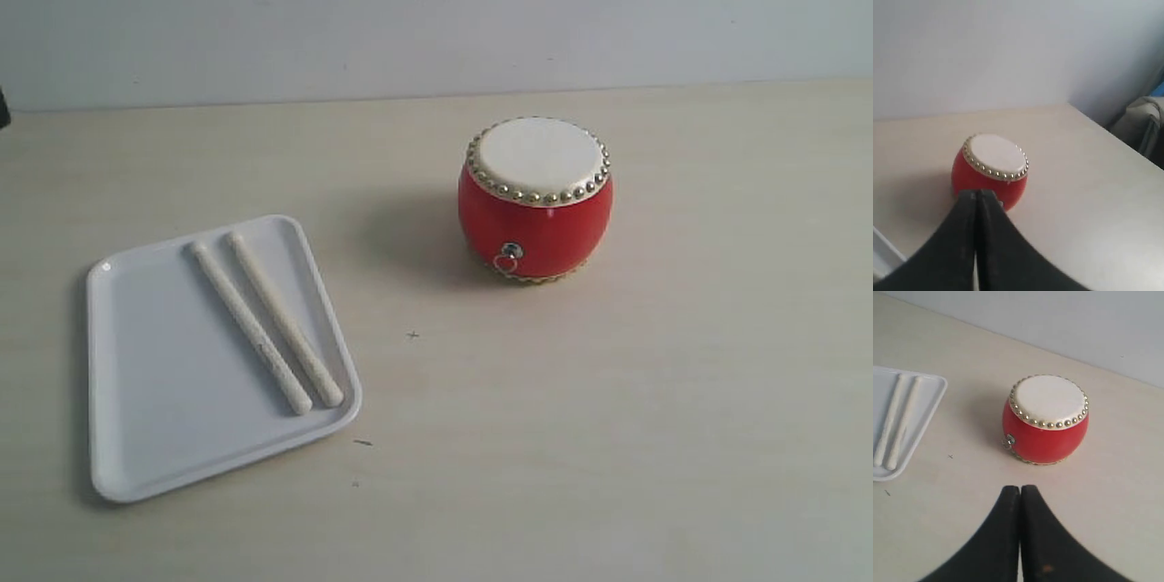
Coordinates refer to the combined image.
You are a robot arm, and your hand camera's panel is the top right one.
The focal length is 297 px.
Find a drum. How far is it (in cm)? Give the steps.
Position in the image: (991, 168)
Opposite edges: (955, 160), (1027, 180)
Apparent size = √((1027 − 955)² + (180 − 160)²) = 75 px
True size ≈ 13.2 cm
Depth = focal length × true size ÷ apparent size = 297 × 13.2 ÷ 75 = 52.3 cm
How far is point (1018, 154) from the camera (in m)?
0.55
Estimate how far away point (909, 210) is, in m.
0.51
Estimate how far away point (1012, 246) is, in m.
0.08
